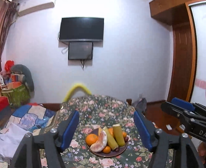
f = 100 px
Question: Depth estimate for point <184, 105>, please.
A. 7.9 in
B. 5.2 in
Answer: B. 5.2 in

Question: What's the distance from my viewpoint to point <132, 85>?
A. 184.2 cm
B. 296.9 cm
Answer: A. 184.2 cm

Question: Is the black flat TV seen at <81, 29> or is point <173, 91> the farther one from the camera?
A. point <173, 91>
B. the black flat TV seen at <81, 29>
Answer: A. point <173, 91>

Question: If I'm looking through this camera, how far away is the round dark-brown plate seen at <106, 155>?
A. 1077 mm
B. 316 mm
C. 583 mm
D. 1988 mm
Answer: B. 316 mm

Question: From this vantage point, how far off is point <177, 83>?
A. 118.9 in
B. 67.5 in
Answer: B. 67.5 in

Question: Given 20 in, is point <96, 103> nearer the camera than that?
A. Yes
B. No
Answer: B. No

